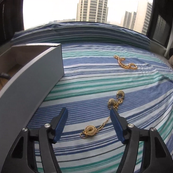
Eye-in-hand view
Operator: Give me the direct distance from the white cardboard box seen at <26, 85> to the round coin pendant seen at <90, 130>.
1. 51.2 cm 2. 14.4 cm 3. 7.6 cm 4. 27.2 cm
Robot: 2. 14.4 cm
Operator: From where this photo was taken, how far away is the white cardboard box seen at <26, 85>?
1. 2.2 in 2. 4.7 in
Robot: 2. 4.7 in
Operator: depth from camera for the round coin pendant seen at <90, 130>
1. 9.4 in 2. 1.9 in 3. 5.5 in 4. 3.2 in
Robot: 3. 5.5 in
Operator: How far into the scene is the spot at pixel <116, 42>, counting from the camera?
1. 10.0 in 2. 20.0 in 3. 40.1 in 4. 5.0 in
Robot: 2. 20.0 in
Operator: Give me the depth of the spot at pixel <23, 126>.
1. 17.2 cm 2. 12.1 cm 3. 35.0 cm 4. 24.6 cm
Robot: 2. 12.1 cm
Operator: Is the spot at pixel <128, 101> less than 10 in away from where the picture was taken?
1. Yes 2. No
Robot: 1. Yes
